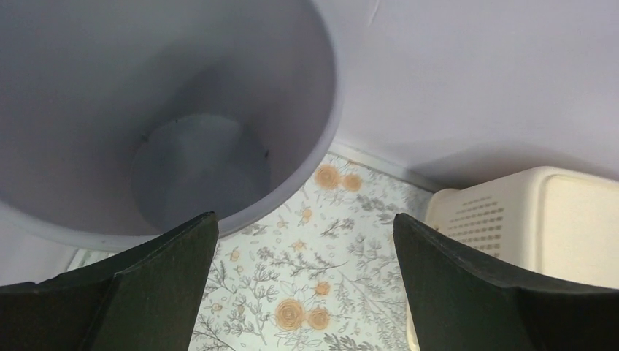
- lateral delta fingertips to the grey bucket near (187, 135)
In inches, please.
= 6.9 to the left
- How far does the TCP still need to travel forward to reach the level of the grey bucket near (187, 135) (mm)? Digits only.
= 257
